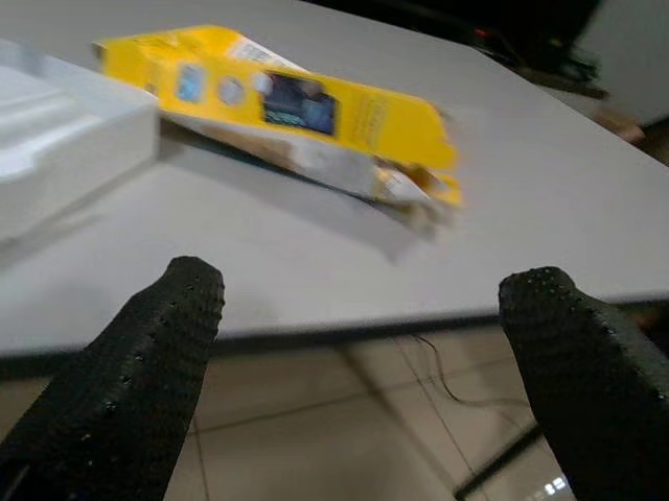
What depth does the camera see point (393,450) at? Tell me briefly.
87.8 cm from the camera.
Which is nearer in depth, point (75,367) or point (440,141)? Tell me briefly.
Should be point (75,367).
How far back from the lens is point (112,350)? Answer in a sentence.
The camera is 6.3 cm from point (112,350).
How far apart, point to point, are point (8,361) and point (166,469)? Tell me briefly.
~9.1 cm
